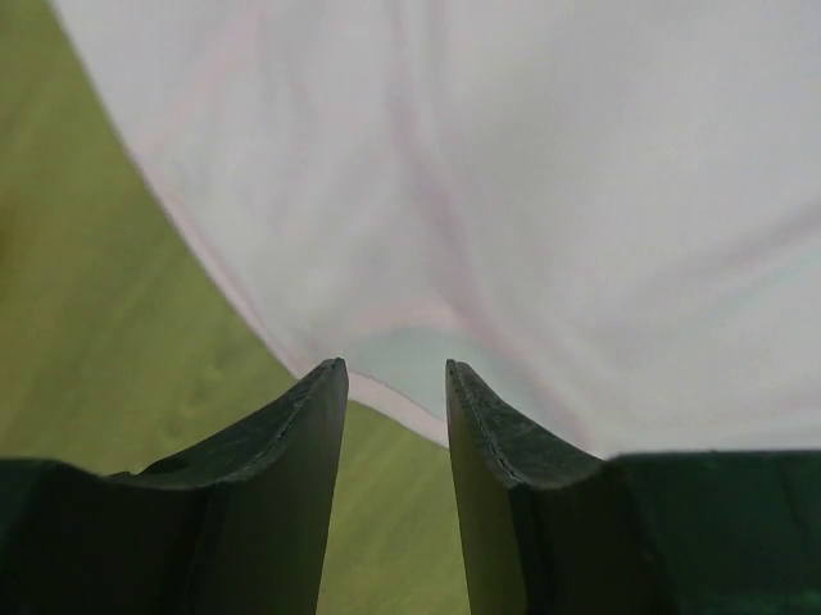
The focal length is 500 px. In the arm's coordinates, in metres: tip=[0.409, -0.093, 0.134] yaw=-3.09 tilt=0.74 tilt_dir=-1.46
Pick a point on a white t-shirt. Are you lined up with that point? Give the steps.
White t-shirt: pixel (559, 195)
Going straight down, the gripper lands at: (414, 312)
Error right in the picture ≈ 0.073 m
Error up in the picture ≈ 0.058 m
Picture right, in the arm's axes = (cos(yaw), sin(yaw)) = (cos(-3.09), sin(-3.09)) = (-0.999, -0.052)
Picture up, in the arm's axes = (-sin(yaw), cos(yaw)) = (0.052, -0.999)
Move = error right * picture right + error up * picture up = 0.073 * (-0.999, -0.052) + 0.058 * (0.052, -0.999) = (-0.070, -0.062) m
Goal = tip + move = (0.409, -0.093) + (-0.070, -0.062) = (0.339, -0.155) m
Distance to move = sqrt((-0.070)^2 + (-0.062)^2) = 0.094 m
Lined up (within 0.02 m)? 0.094 >= 0.02, so no
